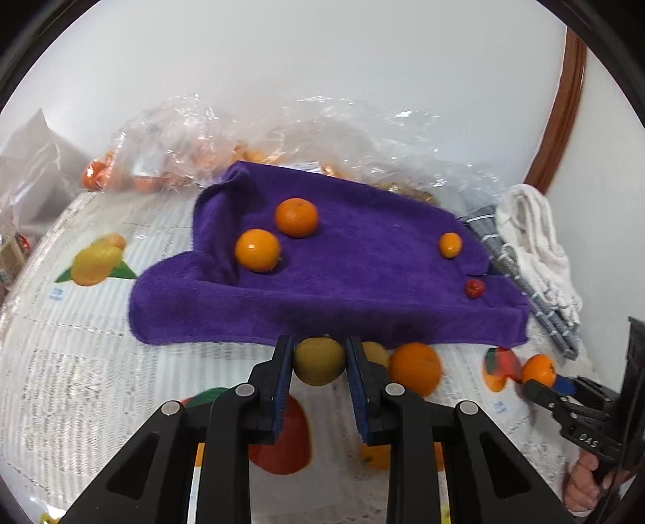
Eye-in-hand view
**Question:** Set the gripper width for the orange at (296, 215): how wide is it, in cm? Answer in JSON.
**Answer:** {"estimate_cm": 4.0}

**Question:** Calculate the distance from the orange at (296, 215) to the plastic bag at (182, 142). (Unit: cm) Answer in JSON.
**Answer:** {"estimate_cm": 17.4}

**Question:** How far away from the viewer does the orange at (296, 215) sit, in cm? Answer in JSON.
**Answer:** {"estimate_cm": 21.8}

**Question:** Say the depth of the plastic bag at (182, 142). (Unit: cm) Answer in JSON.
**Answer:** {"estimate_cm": 22.6}

